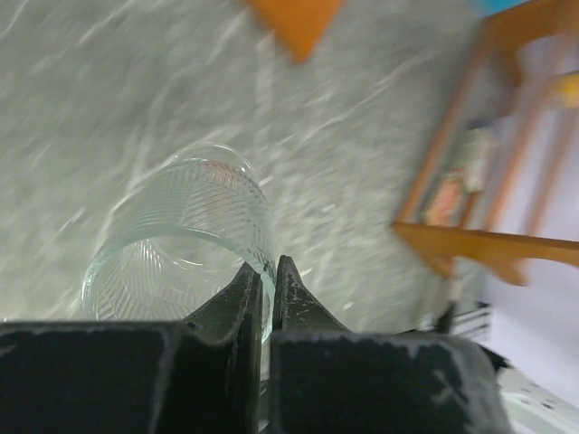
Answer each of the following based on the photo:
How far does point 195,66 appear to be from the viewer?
0.372 meters

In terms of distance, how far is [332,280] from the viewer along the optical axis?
0.526 meters

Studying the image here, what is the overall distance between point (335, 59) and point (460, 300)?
22.96 inches

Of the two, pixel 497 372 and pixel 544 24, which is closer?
pixel 497 372

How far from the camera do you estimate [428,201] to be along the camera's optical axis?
635 mm

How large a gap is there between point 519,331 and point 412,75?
619mm

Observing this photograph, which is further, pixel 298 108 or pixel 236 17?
pixel 298 108

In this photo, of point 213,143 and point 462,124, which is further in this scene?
point 462,124

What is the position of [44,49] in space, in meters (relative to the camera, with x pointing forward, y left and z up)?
(0.294, 0.205, 0.143)

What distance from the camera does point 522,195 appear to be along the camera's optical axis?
1.772 ft

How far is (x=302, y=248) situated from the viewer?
0.486m

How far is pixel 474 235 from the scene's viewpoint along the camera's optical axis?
46.6 cm

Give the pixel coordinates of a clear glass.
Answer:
[181, 235]

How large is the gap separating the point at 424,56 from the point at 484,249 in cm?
34.5

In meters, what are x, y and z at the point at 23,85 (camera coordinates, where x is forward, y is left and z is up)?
(0.289, 0.219, 0.110)

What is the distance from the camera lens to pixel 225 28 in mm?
387

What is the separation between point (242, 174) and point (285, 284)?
0.318m

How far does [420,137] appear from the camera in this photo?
0.619 m
